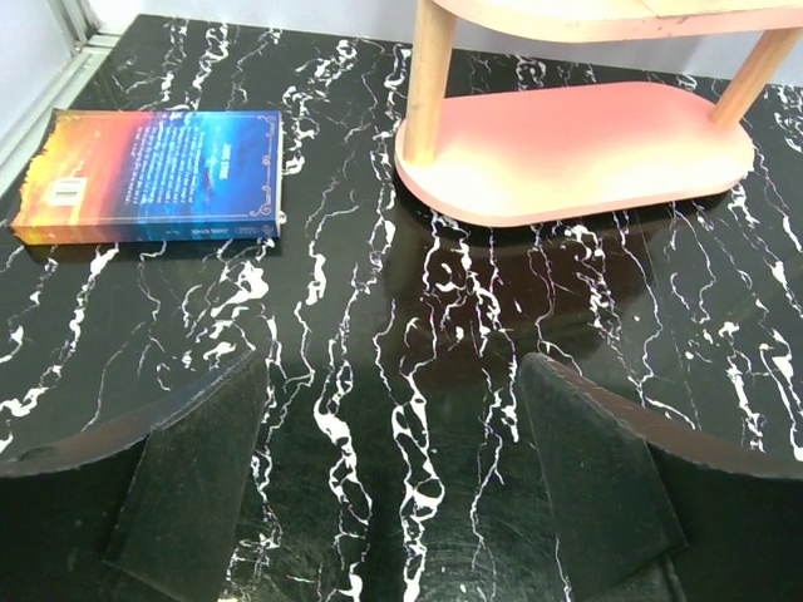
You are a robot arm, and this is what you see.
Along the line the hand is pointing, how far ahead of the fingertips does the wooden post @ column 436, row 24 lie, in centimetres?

29.3 centimetres.

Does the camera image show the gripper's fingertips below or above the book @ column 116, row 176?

Below.

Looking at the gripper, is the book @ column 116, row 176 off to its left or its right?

Left.

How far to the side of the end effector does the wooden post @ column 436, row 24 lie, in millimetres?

23 millimetres to the right.

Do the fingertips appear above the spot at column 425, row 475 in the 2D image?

Yes.

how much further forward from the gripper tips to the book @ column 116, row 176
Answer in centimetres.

27.0 centimetres.

